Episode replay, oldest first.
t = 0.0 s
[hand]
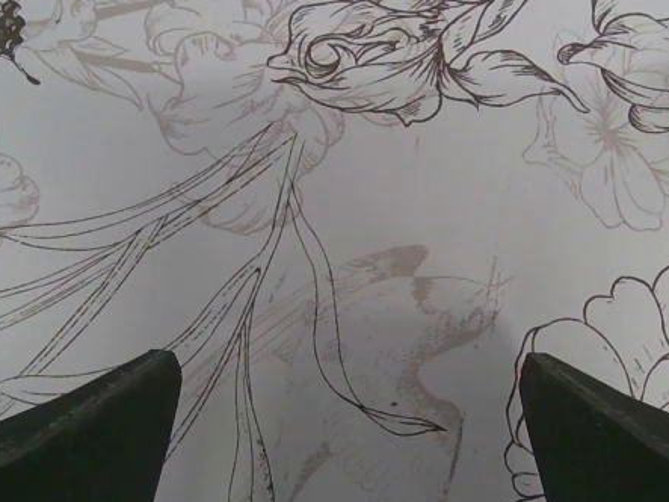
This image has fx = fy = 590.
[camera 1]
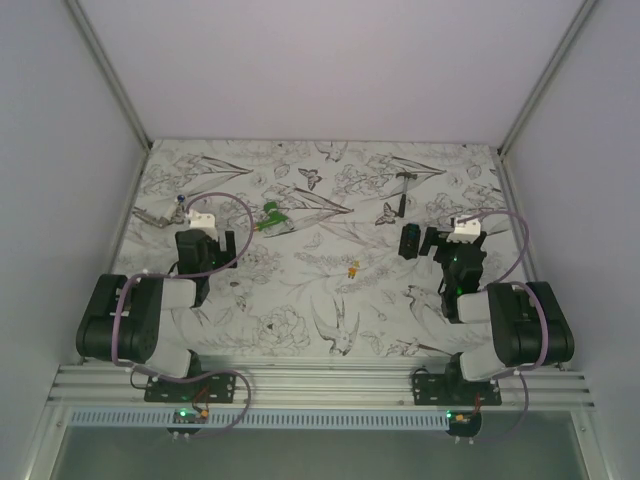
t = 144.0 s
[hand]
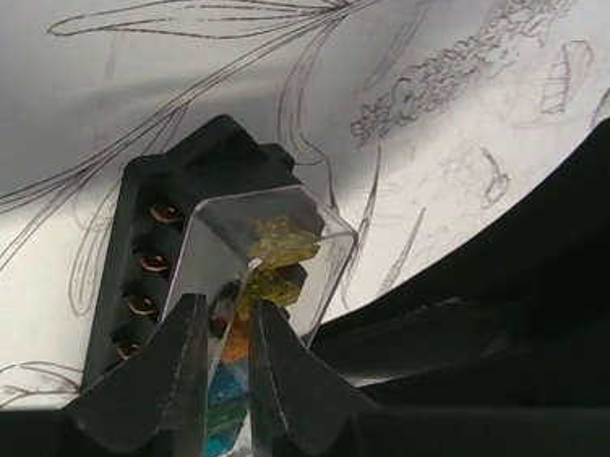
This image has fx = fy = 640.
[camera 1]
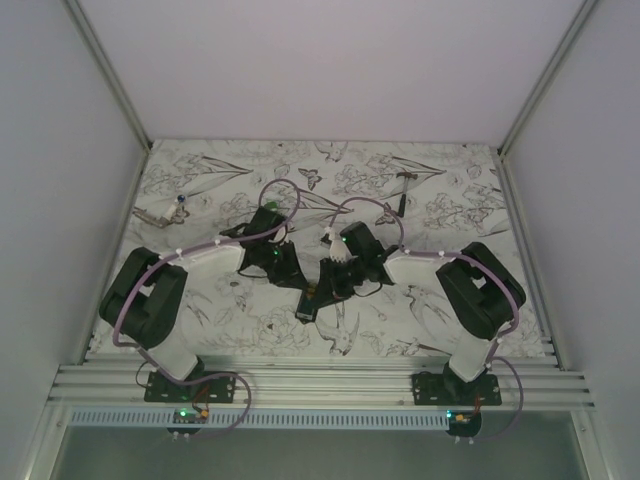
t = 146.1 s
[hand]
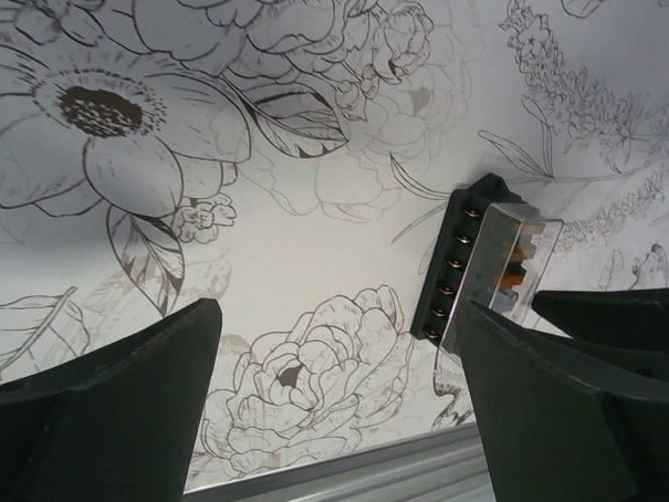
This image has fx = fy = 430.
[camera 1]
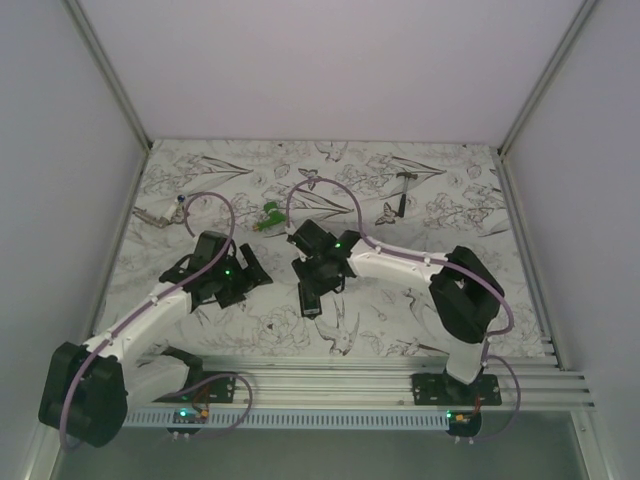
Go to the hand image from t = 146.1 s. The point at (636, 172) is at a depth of 32 cm.
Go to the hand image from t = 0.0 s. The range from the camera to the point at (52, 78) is 19 cm.
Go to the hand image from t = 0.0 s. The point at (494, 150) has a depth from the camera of 17 cm.
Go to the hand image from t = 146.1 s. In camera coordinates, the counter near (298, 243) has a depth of 20 cm.
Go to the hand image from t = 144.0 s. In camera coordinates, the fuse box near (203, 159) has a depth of 16 cm.
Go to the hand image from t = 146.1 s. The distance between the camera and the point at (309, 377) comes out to 24 cm.
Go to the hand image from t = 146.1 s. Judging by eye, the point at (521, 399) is 10 cm from the camera.
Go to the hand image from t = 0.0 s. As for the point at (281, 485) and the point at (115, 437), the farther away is the point at (281, 485).
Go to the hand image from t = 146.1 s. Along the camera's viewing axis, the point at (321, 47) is 16 cm out.
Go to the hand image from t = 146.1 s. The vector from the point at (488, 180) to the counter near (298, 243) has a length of 11 cm.
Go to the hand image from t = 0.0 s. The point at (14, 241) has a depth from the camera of 17 cm.
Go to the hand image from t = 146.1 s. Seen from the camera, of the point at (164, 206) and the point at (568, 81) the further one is the point at (568, 81).
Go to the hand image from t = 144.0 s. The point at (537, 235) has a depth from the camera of 15 cm.
